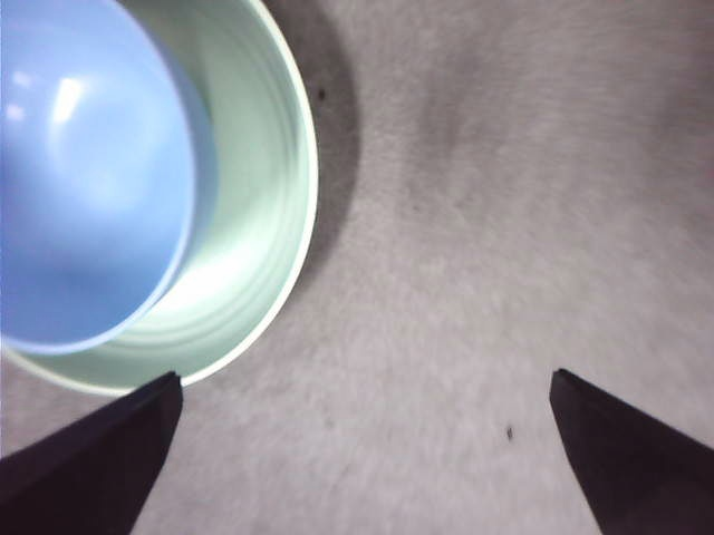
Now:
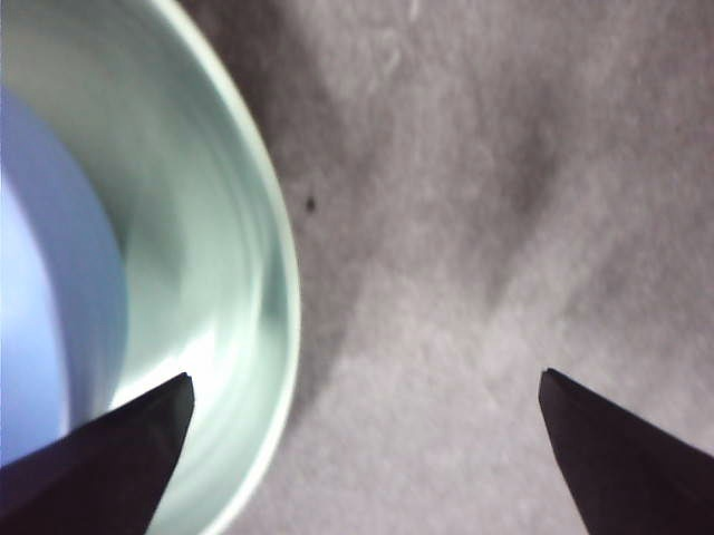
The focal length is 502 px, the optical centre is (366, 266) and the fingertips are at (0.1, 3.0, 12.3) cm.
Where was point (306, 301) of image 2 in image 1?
[325, 161]
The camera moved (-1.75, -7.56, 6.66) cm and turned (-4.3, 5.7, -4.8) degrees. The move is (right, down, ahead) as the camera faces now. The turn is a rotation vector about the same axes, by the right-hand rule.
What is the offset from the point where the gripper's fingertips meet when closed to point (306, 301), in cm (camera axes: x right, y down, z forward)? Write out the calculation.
In image 1: (325, 161)
Lens distortion: small
Corrected for the turn = (325, 161) rotated by (4.3, -5.7, 4.8) degrees = (284, 114)
Parallax in y = 114 - 301 = -187 px
Pixels from centre = 114 - 266 = -152 px
Depth = (focal length × move down - pixels from centre × move ahead) / parallax = (502 × (-7.56) - (-152) × 6.66) / (-187) = (-3795.12 - (-1012.32)) / (-187) = -2782.8 / (-187) = 14.9 cm
Right of the camera = (x - centre x) × depth / focal length = (306 - 366) × 14.9 / 502 = -1.8 cm
Down from the camera = (y - centre y) × depth / focal length = (301 - 266) × 14.9 / 502 = 1.0 cm
Offset = (right, down, depth) - fingertips = (-1.8, 1.0, 14.9) - (0.1, 3.0, 12.3) = (-1.9, -2.0, 2.6) cm
Would closing now pinch that exact spot? no
